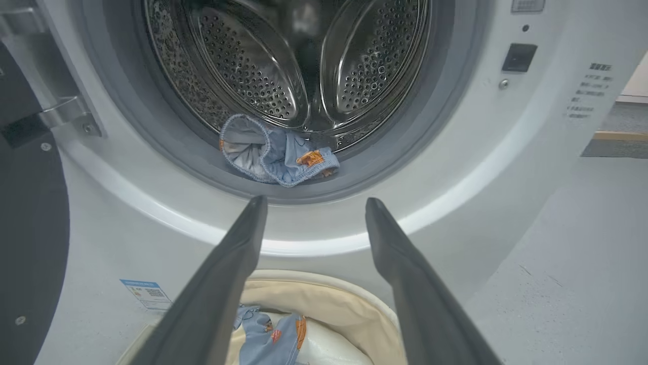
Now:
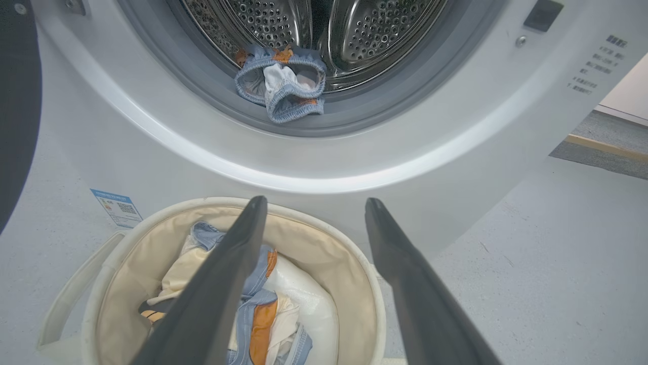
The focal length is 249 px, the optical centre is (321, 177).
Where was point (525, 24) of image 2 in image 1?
[504, 69]
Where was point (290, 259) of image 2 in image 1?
[320, 322]
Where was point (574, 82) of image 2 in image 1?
[569, 111]
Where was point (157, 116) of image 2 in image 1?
[174, 207]
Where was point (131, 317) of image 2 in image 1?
out of view
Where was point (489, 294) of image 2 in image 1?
[542, 323]
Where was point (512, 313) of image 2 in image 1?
[572, 341]
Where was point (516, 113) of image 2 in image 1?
[518, 149]
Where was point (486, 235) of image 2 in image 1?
[524, 257]
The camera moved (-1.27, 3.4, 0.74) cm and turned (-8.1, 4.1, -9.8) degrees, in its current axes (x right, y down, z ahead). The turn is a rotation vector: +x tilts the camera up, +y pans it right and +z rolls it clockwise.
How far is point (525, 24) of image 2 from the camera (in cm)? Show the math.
Same point in image 1: (504, 69)
Lens distortion: too large to triangulate
Estimated depth ≈ 19.9 cm
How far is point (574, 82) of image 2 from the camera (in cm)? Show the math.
Same point in image 1: (569, 111)
Lens distortion: too large to triangulate
Estimated depth ≈ 21.1 cm
